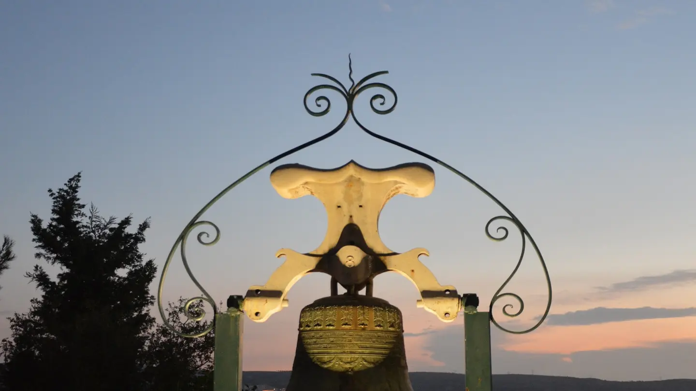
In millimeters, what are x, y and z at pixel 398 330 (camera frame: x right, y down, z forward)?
(347, 931, 6332)

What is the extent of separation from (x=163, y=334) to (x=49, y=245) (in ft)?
13.1

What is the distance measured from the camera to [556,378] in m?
27.4

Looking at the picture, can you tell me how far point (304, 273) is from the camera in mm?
6441

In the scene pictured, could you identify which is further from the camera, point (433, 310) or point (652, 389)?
point (652, 389)

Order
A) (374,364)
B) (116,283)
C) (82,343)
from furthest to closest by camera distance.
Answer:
1. (116,283)
2. (82,343)
3. (374,364)

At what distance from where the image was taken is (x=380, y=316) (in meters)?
6.22

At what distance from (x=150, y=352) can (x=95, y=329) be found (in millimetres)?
1194

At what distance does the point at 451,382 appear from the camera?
83.6 feet

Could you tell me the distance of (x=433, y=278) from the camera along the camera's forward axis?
20.9ft

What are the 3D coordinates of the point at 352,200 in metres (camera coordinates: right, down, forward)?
(0.03, 0.04, 6.56)

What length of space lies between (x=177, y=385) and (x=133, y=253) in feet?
16.9

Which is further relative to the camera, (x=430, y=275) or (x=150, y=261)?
(x=150, y=261)

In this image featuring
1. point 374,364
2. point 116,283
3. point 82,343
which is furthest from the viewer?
point 116,283

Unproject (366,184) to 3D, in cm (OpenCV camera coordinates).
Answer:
(13, -8, 657)

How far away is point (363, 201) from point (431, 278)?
28.8 inches

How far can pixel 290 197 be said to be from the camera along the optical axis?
672cm

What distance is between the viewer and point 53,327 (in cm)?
1819

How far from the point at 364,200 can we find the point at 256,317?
1123 mm

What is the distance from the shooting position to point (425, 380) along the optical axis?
2614 centimetres

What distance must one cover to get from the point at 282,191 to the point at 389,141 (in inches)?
33.3

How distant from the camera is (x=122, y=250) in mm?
21469

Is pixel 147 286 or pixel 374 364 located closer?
pixel 374 364
